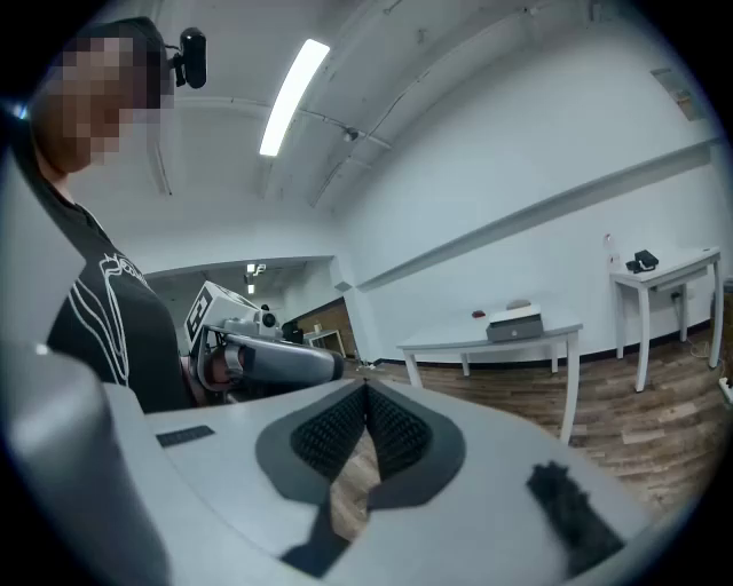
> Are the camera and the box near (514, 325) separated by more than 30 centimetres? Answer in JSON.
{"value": true}
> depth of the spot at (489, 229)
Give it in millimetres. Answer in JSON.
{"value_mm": 1371}
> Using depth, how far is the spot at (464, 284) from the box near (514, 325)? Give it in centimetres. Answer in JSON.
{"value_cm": 117.5}
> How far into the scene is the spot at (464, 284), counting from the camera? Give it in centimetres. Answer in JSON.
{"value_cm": 163.2}
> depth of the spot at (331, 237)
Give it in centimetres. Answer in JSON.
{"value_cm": 275.9}
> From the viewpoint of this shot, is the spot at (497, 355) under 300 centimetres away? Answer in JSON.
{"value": true}
